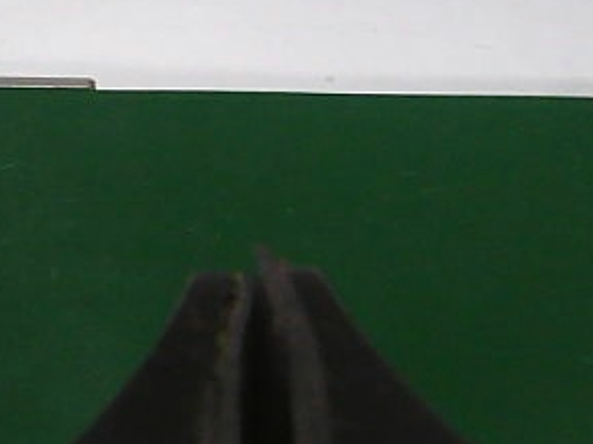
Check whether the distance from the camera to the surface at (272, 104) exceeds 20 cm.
yes
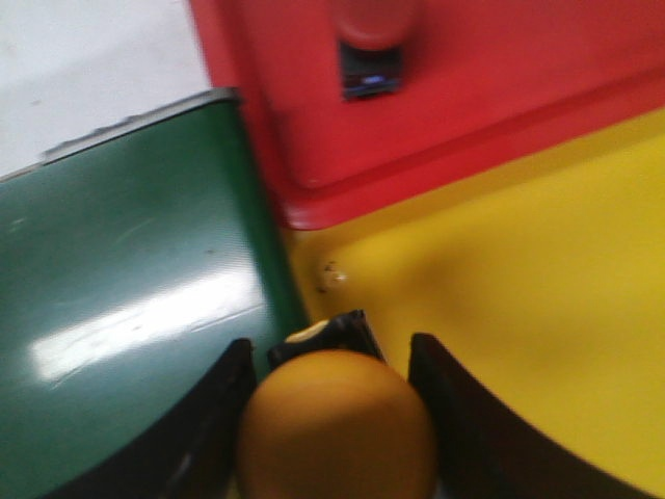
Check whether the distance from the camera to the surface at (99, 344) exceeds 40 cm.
no
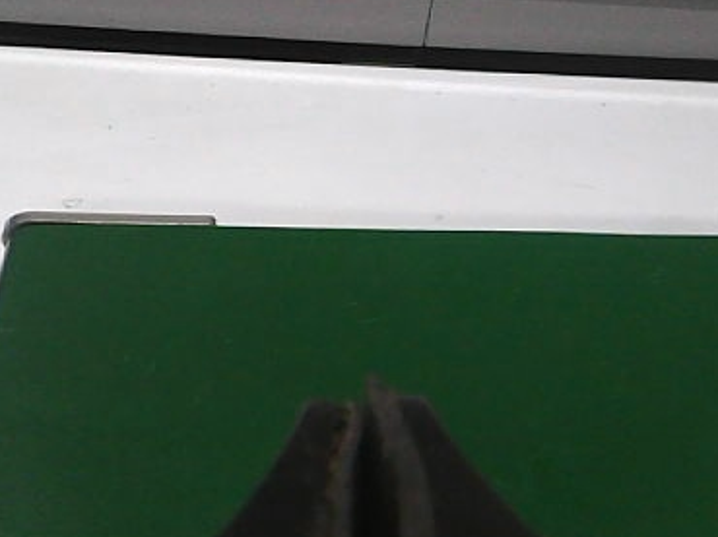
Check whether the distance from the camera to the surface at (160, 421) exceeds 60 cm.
no
